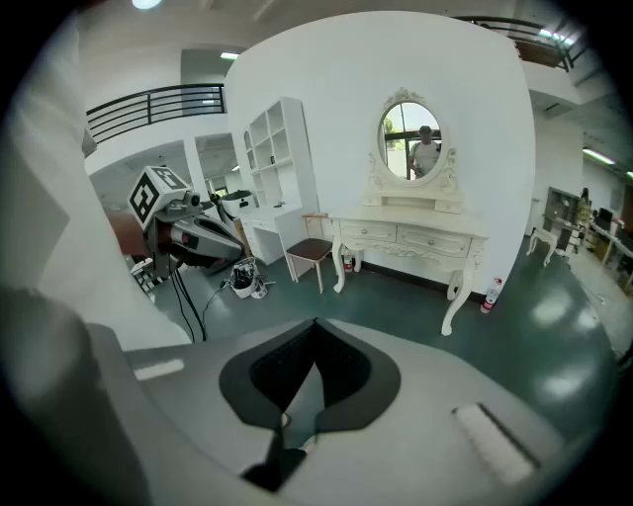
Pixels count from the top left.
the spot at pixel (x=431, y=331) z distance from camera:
0.89 metres
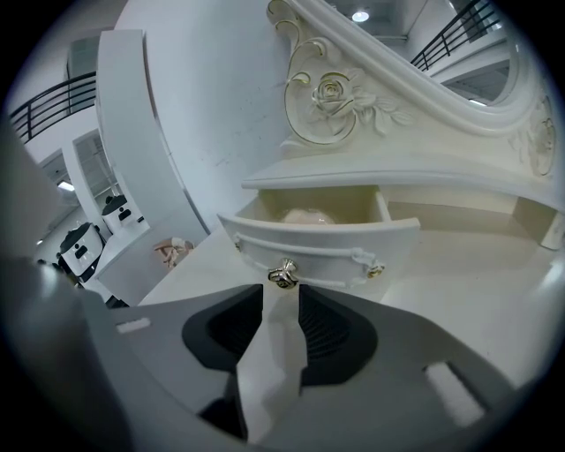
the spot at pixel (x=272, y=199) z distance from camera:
0.17 metres
